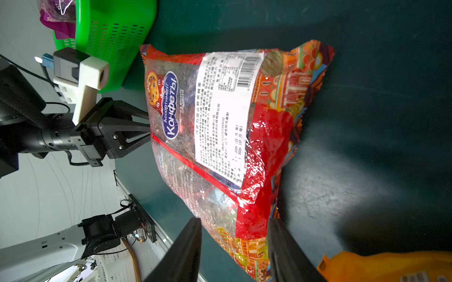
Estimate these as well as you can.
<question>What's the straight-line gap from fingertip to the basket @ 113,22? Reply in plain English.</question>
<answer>Distance is 28.2 cm.</answer>
